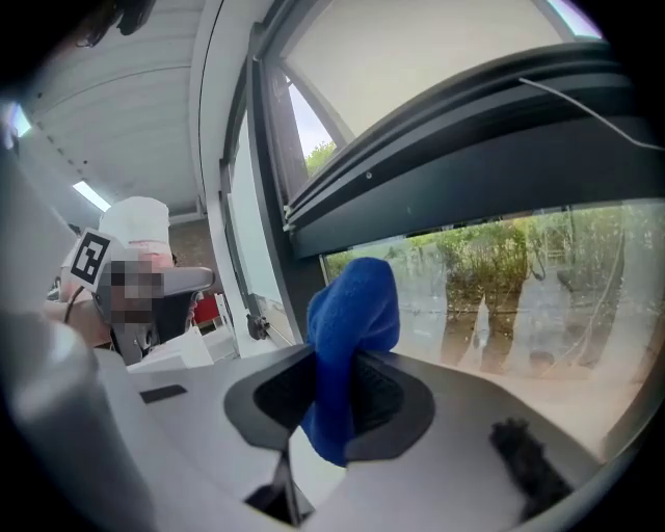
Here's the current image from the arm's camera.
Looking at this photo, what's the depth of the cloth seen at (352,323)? The distance from the camera to the cloth seen at (352,323) is 3.6 inches.
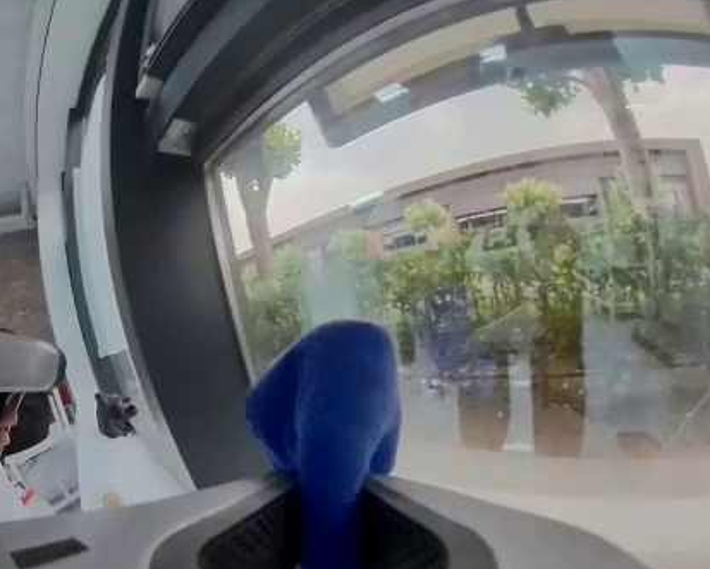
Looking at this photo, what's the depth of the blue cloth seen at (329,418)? The distance from the camera to the blue cloth seen at (329,418) is 3.2 inches.
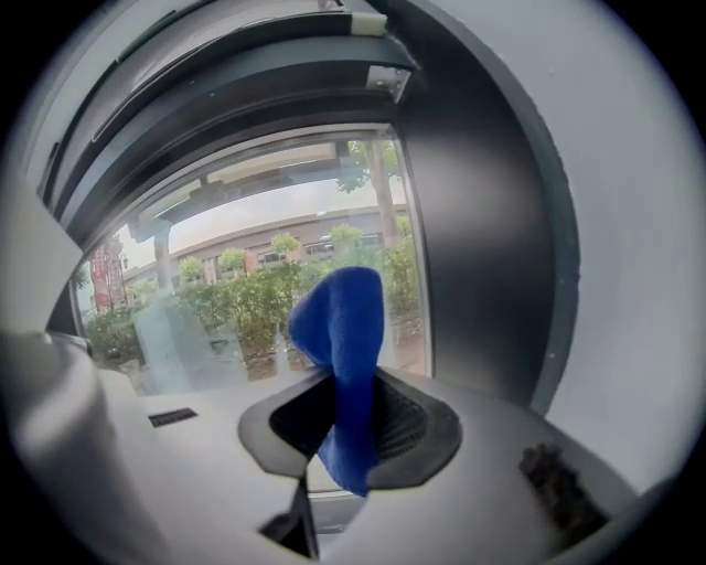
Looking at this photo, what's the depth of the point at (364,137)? The distance from the camera to the point at (364,137) is 6.0 inches.
